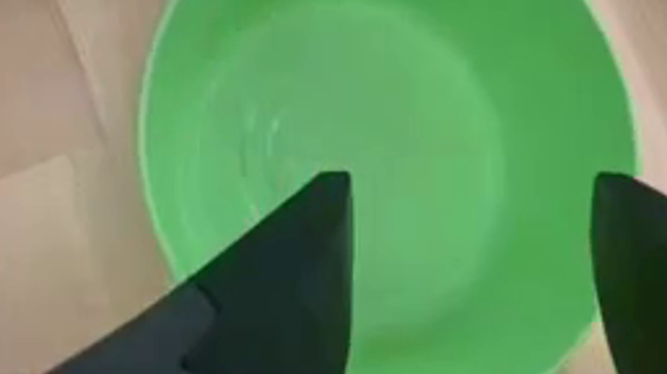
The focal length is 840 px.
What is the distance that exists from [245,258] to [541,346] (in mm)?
134

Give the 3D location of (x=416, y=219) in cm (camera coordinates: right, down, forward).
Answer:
(2.3, 0.8, 23.4)

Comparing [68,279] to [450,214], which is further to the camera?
[450,214]

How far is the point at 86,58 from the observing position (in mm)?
209

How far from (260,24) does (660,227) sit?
15.6 centimetres

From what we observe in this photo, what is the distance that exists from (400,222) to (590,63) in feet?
0.217

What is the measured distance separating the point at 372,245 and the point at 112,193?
0.224 ft

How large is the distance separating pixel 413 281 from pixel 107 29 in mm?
103

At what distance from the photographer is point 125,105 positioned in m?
0.210

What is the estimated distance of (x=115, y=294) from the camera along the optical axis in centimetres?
20.3

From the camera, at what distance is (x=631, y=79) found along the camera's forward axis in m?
0.269

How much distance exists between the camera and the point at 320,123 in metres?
0.229

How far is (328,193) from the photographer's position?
0.098 m

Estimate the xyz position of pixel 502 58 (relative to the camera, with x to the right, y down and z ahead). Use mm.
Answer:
(48, -37, 236)

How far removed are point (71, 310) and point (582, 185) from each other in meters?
0.131

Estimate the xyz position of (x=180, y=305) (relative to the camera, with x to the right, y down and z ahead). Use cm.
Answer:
(-1.2, 0.9, 7.1)

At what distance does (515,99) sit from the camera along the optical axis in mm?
239

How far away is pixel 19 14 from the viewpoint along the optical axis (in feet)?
0.668

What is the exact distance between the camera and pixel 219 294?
7.3cm
